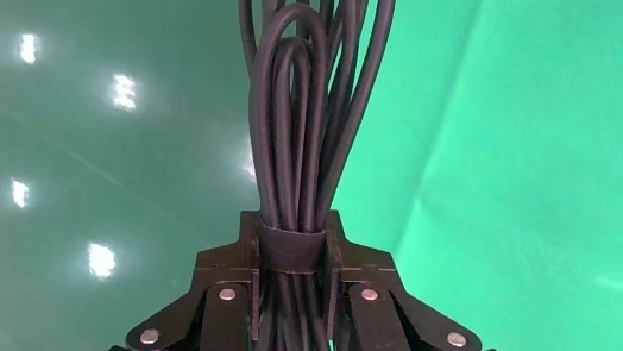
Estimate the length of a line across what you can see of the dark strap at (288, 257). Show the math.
Physical size ≈ 1.2 cm
Edge pixels: (287, 272), (292, 232)
Apparent size = √((292 - 287)² + (272 - 232)²) = 40 px
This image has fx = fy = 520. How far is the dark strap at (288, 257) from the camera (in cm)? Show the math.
Distance = focal length · physical size / apparent size = 520 · 1.2 / 40 = 15.6 cm
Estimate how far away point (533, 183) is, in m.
0.22
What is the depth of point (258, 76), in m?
0.14
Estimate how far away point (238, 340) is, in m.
0.10
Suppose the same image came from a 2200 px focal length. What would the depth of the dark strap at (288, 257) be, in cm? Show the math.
Distance = focal length · physical size / apparent size = 2200 · 1.2 / 40 = 66.0 cm
